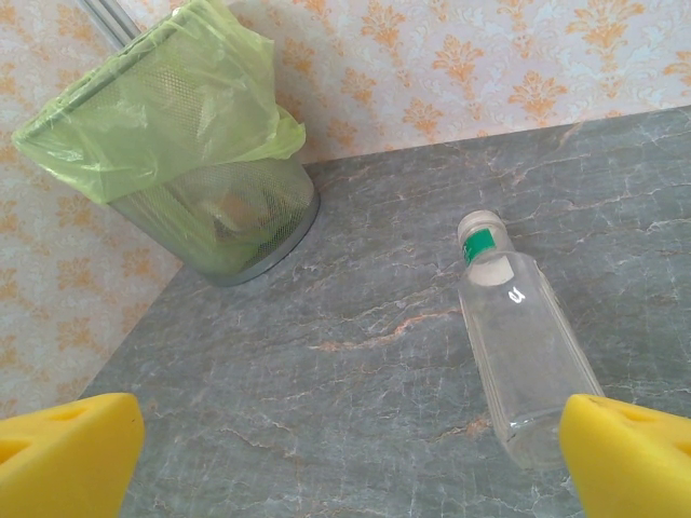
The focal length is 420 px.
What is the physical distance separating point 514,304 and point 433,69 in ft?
1.083

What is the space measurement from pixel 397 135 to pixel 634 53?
284 mm

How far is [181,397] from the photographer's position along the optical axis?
0.468 m

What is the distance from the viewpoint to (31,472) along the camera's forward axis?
0.209 ft

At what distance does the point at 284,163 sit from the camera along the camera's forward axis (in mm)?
535

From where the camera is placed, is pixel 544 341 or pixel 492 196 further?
pixel 492 196

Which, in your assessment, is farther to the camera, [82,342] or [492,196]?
[82,342]

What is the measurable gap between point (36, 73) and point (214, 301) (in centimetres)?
41.7

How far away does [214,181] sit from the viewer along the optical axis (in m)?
0.465

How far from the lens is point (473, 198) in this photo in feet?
1.476

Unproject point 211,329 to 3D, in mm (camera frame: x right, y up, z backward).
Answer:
(-174, -93, -528)

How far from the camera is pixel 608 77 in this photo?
1.337 feet

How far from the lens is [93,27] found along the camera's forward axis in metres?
0.648

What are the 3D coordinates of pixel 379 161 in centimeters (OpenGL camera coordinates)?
(4.2, 13.4, -59.9)

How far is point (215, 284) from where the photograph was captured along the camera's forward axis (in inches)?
22.82

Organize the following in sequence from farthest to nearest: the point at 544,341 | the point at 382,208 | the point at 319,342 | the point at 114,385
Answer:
1. the point at 114,385
2. the point at 382,208
3. the point at 319,342
4. the point at 544,341

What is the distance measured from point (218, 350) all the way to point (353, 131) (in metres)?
0.361
